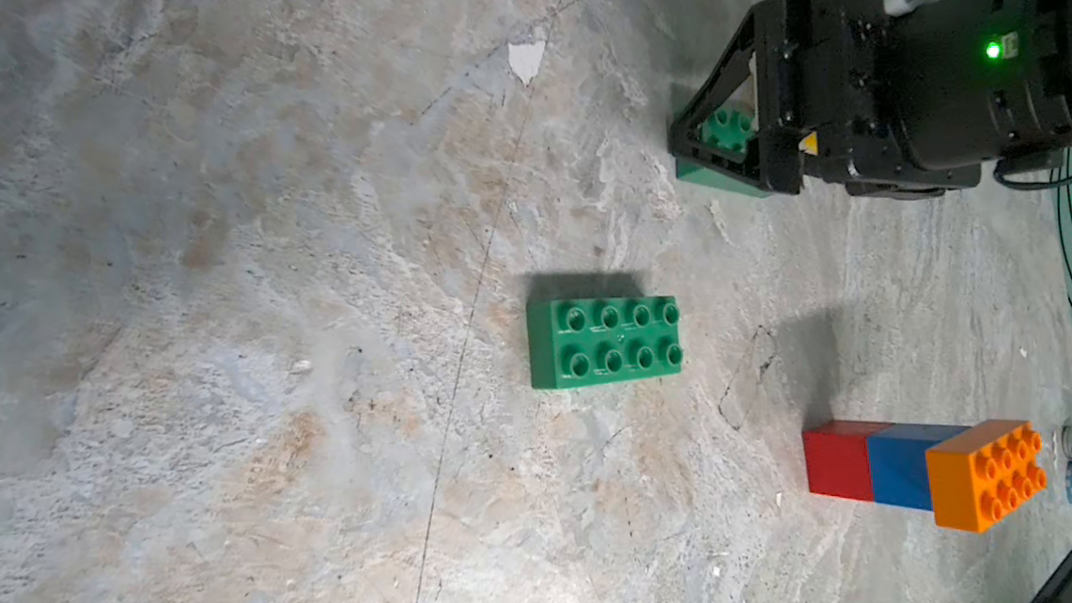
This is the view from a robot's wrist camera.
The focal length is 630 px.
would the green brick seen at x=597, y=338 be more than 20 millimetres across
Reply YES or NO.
YES.
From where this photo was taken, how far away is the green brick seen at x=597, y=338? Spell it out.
Two hundred fifty-one millimetres.
